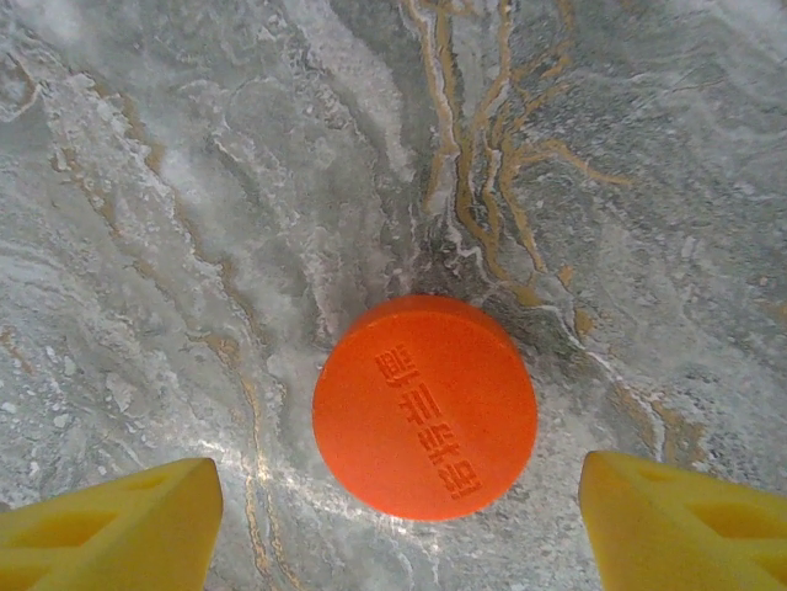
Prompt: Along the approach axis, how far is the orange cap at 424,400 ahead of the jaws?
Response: Approx. 17 mm.

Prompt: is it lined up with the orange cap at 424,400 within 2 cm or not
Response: Yes

